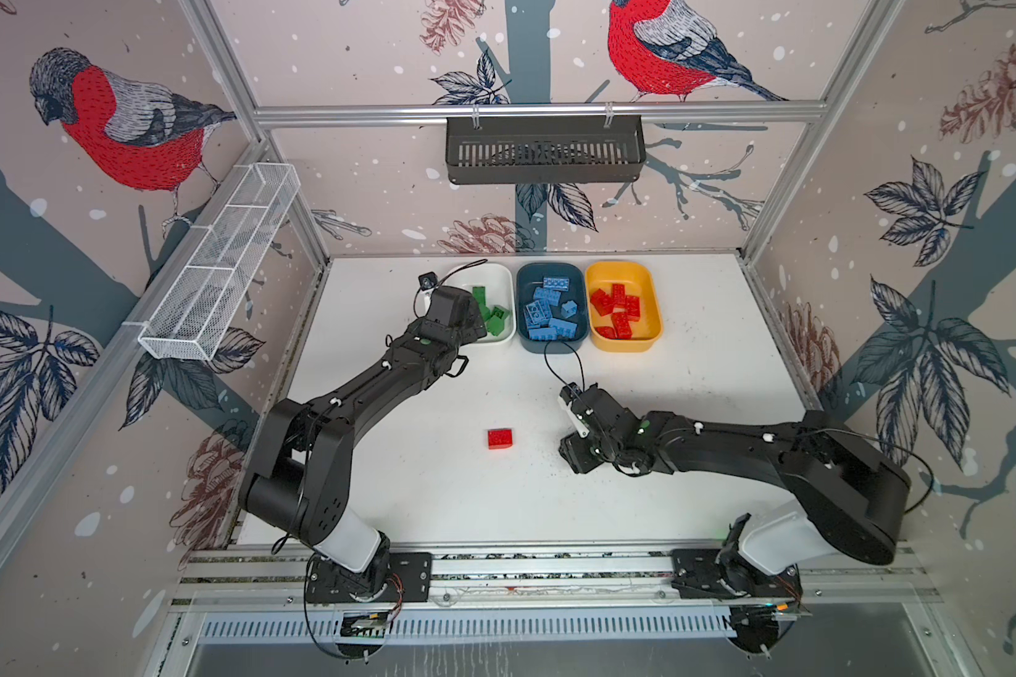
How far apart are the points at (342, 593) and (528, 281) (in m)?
0.730
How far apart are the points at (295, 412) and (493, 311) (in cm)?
64.7
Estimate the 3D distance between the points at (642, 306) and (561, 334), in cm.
21.9
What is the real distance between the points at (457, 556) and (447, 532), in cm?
4.4
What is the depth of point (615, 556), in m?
0.780
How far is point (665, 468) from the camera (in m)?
0.622
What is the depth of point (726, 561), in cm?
67.4
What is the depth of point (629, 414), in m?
0.703
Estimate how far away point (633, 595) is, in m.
0.734
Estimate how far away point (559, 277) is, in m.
1.153
